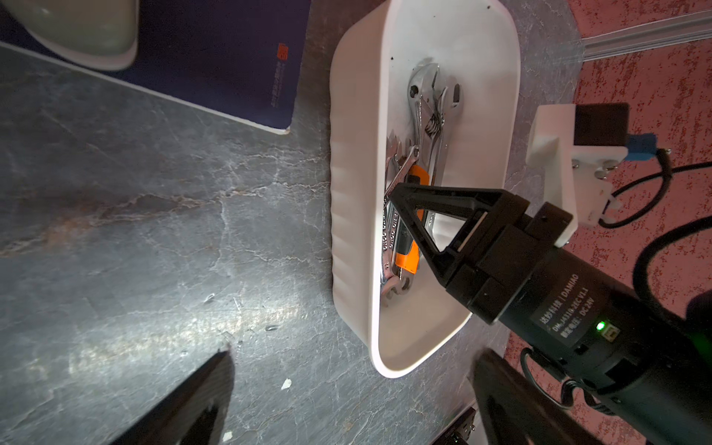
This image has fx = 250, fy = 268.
From the end effector's own viewpoint, up or down to point at the dark blue book at pixel (215, 58)? up
closer to the fingers: the pale bowl at pixel (85, 30) or the white storage box at pixel (346, 193) the white storage box
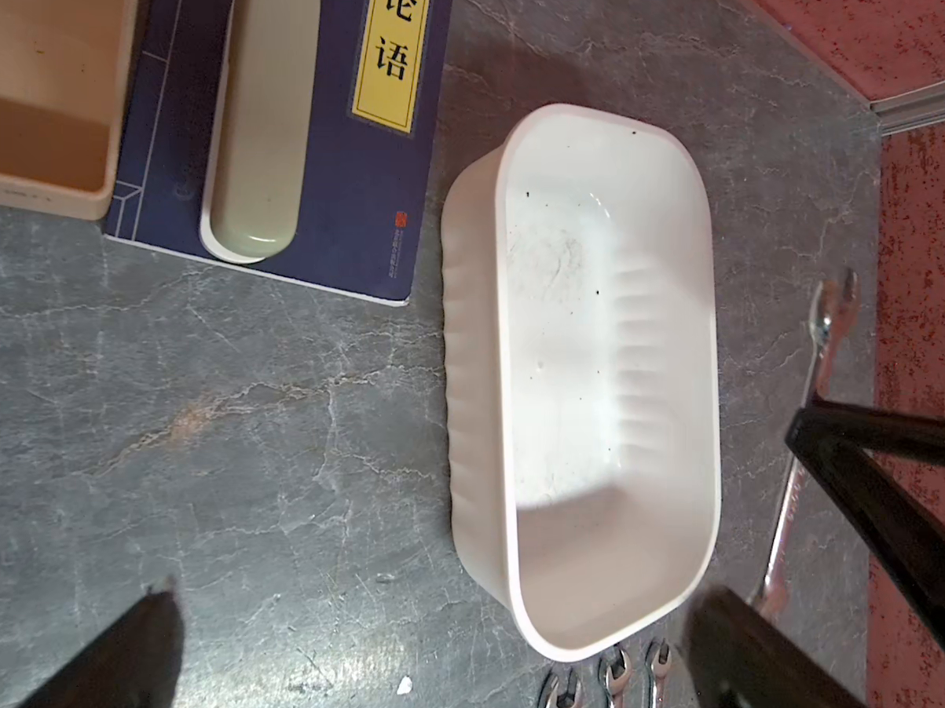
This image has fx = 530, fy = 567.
From the end effector's own viewpoint, up or down to point at the pale green stapler at pixel (259, 108)? up
